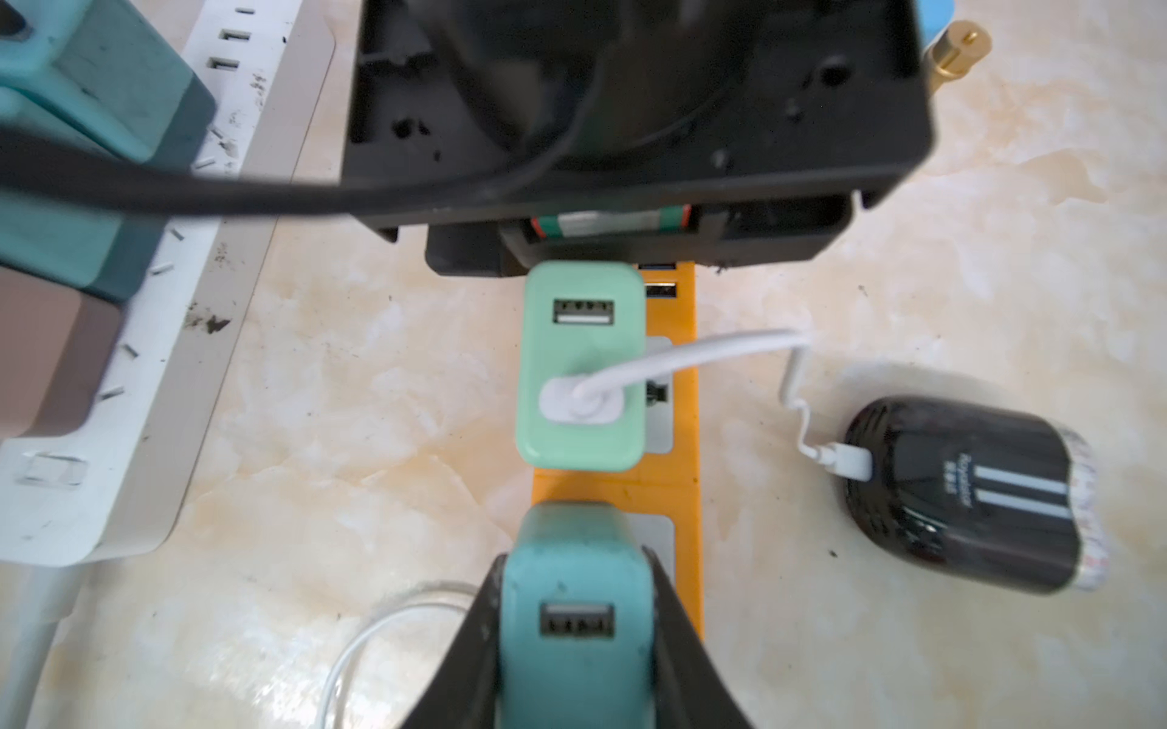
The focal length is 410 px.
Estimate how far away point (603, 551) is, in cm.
7.0
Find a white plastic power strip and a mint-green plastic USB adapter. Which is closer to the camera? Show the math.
White plastic power strip: pixel (91, 487), depth ~ 12.4 cm
Mint-green plastic USB adapter: pixel (585, 297), depth ~ 9.0 cm
Comparison: 9.0 < 12.4
Closer: mint-green plastic USB adapter
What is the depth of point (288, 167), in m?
0.179
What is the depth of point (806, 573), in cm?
15.2
